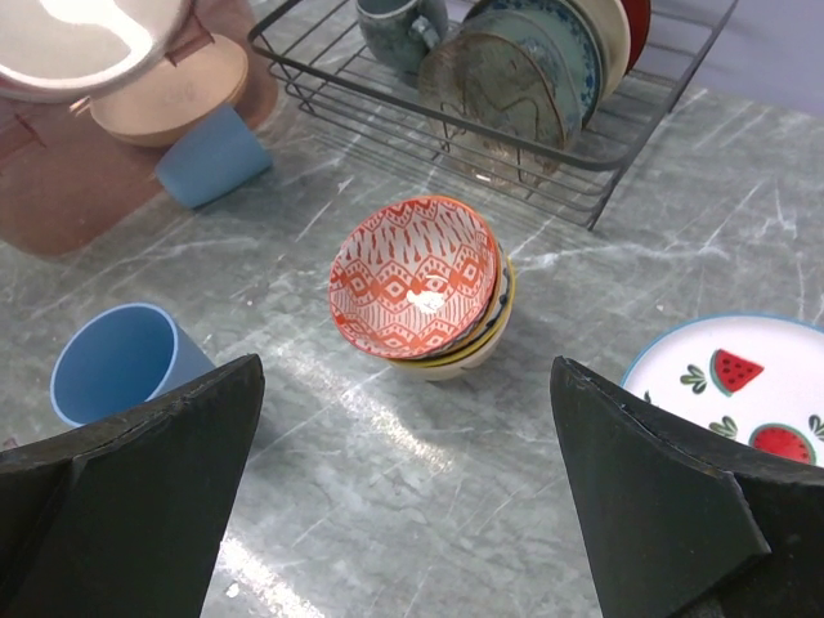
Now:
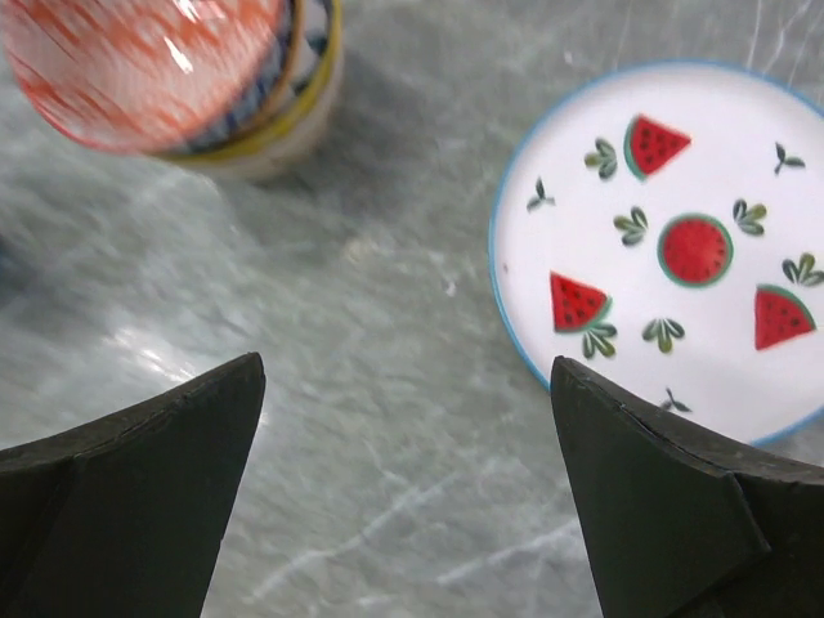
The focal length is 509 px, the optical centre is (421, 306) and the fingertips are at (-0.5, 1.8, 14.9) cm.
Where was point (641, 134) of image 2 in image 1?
[723, 362]
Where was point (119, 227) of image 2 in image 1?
[336, 408]
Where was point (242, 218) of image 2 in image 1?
[424, 407]
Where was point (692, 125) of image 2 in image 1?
[763, 358]
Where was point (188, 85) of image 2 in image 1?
[416, 322]
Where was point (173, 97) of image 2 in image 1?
[406, 327]
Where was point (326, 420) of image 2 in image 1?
[479, 572]
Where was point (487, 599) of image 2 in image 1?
out of view
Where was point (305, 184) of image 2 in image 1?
[470, 386]
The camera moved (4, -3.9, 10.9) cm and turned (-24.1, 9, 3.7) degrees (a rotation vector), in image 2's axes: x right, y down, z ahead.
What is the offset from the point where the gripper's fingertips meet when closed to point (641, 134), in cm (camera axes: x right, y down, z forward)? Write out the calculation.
Match in image 1: (723, 362)
Lens distortion: small, but there's too little parallax to triangulate reliably
Depth by eye ≈ 28.5 cm
Right of the camera ≈ 12.5 cm
Down from the camera ≈ -9.7 cm
Offset = (right, down, depth) − fingertips = (12.5, -9.7, 28.5) − (-0.5, 1.8, 14.9) = (13.0, -11.5, 13.6) cm
Is that point where the fingertips would close? no
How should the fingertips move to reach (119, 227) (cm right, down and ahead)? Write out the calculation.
Match in image 1: (336, 408)
Lens distortion: small
Corrected for the turn = (336, 408) rotated by (24.1, -9, -3.7) degrees = (249, 198)
Disparity in x = 249 − 119 = 130 px
Pixels from centre = 249 − 421 = -172 px
Depth = (focal length × move right − pixels from centre × move ahead) / disparity = (509 × 4 − (-172) × 10.9) / 130 = (2036 − (-1874.8)) / 130 = 3910.8 / 130 = 30.1 cm
Right of the camera ≈ -18.1 cm
Down from the camera ≈ -4.7 cm
Offset = (right, down, depth) − fingertips = (-18.1, -4.7, 30.1) − (-0.5, 1.8, 14.9) = (-17.6, -6.5, 15.2) cm
Is that point where the fingertips would close? no
